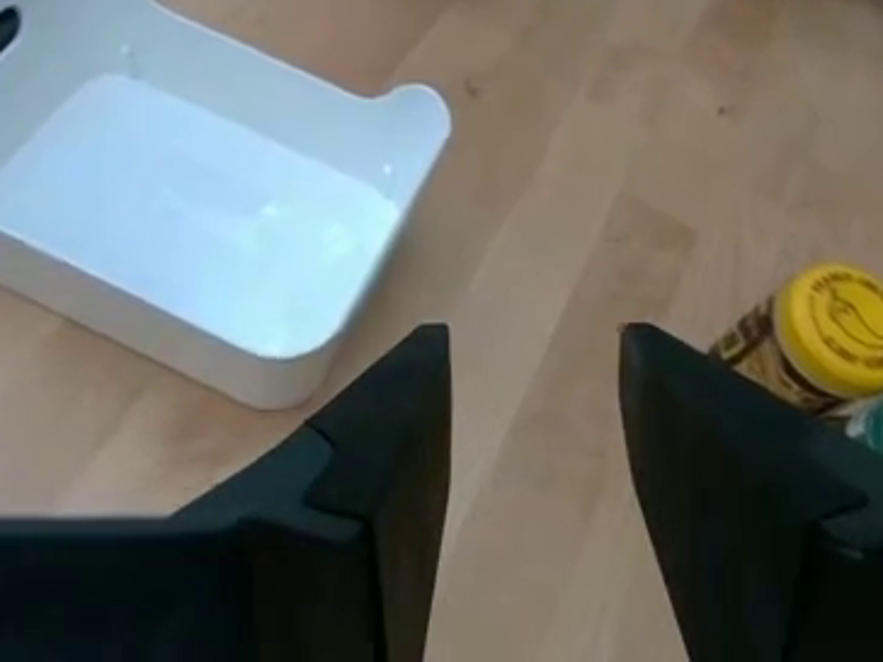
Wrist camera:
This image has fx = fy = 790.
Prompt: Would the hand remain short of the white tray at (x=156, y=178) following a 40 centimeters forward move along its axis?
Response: No

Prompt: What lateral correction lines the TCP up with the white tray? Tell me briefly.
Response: For the white tray: 15.4 centimeters left.

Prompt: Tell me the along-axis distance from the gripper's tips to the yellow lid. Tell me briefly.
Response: The yellow lid: 15.4 centimeters.

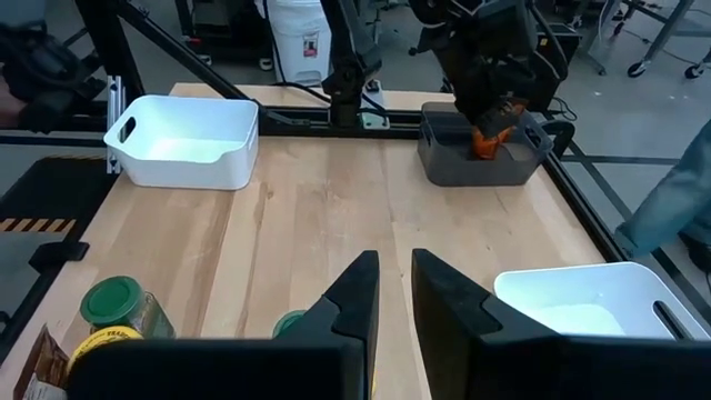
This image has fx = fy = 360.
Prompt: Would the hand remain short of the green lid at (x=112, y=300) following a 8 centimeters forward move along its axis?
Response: Yes

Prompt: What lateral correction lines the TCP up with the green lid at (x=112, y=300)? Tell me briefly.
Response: For the green lid at (x=112, y=300): 21.6 centimeters left.

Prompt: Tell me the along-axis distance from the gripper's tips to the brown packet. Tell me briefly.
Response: The brown packet: 11.0 centimeters.

